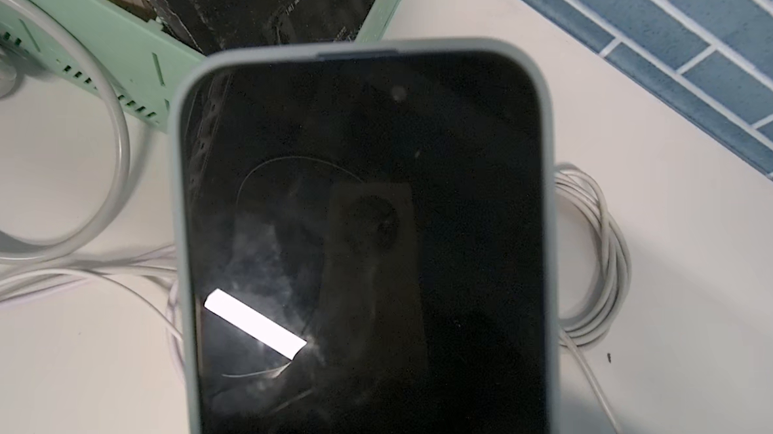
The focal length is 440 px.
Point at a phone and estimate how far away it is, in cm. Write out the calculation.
Position in the image: (363, 170)
Edge pixels: (184, 333), (552, 322)
Span in pixels = √((552 - 184)² + (333 - 322)²) = 368 px
Physical span ≈ 6.6 cm
Depth = focal length · physical span / span in pixels = 440 · 6.6 / 368 = 7.9 cm
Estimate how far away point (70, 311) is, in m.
0.232
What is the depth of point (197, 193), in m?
0.078
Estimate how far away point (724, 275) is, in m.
0.377
